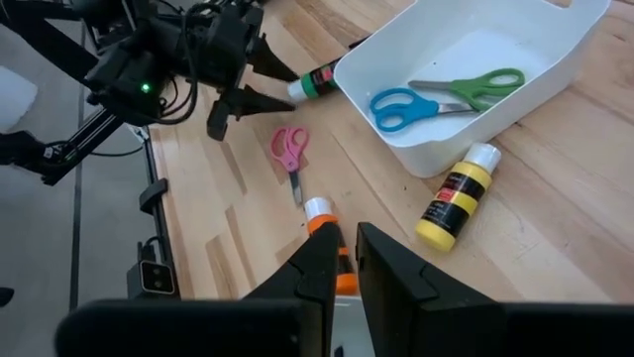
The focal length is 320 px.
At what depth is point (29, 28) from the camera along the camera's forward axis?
50.7cm

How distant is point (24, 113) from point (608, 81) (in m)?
4.393

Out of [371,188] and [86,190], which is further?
[86,190]

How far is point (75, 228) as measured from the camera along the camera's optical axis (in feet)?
7.109

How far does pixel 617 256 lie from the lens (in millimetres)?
233

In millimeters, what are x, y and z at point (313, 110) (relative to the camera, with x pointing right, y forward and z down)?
(-5, 437, -95)

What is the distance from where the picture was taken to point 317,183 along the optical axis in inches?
15.07

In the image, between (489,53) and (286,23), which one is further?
(286,23)

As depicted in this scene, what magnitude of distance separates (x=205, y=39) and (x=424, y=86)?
25.1cm

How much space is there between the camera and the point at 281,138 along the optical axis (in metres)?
0.440

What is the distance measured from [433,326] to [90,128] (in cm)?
82.7

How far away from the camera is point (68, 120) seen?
2.769m

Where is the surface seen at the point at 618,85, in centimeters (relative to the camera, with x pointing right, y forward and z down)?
(26.3, 27.9, -8.3)

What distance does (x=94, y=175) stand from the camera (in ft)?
7.809

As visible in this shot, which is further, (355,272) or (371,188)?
(371,188)

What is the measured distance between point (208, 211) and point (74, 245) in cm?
221.6

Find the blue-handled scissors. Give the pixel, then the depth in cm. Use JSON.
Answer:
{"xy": [402, 104], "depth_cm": 35.8}

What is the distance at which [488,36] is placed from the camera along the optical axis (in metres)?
0.355
